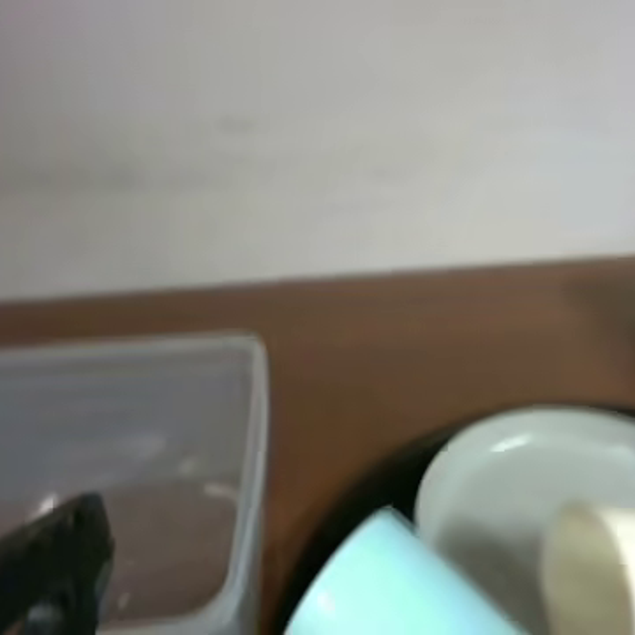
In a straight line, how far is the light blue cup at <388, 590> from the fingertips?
about 5.4 in

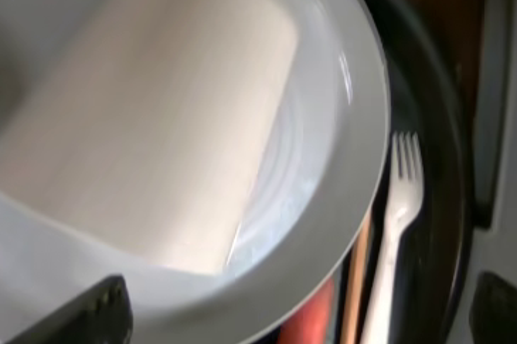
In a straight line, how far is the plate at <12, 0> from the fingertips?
about 5.2 in

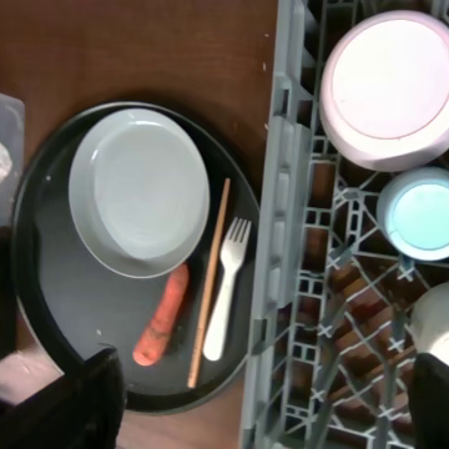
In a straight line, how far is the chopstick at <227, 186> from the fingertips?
about 13.4 in

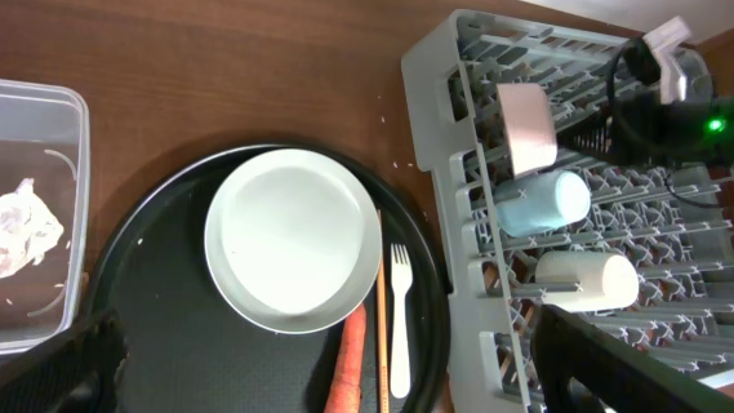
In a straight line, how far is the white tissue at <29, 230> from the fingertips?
about 14.2 in

